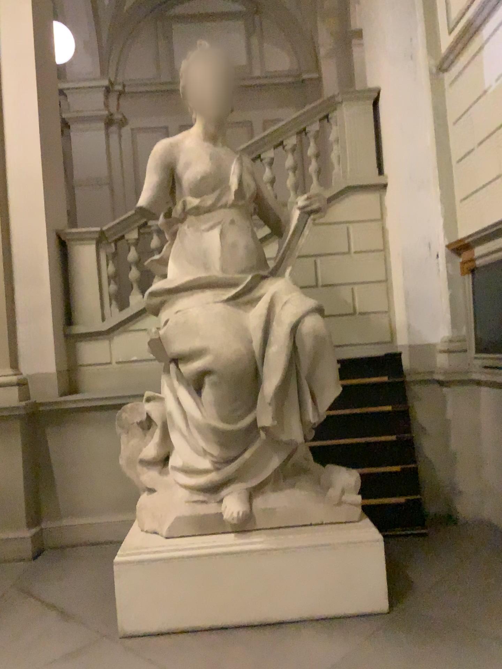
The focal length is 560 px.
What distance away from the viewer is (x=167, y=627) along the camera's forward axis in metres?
3.24

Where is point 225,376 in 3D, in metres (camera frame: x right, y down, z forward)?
(-0.14, 0.28, 3.13)

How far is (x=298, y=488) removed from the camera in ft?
11.6

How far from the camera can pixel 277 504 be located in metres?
3.44

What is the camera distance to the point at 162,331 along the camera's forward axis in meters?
3.40

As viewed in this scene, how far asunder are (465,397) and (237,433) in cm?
244

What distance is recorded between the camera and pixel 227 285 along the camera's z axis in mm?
3518

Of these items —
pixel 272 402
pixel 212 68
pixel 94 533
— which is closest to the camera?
pixel 272 402

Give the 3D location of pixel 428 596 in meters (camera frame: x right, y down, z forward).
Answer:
(1.11, 1.66, 3.45)

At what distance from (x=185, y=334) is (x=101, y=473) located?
2.28m

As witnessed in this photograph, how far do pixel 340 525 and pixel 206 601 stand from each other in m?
0.91

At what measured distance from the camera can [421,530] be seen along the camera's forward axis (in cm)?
455

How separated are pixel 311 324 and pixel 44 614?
2.53 m

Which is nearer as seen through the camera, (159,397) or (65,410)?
(159,397)

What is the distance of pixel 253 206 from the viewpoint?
13.4ft

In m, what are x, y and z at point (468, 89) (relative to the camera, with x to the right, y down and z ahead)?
(1.74, -1.90, 4.45)

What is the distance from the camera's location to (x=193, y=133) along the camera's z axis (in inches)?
151

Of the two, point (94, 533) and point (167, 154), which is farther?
point (94, 533)

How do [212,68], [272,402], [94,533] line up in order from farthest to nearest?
[94,533], [212,68], [272,402]

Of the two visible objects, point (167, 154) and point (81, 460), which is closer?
point (167, 154)

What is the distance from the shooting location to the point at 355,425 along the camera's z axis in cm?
477

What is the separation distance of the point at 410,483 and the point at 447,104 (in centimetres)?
322

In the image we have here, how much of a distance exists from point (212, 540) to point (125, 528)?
5.96 feet
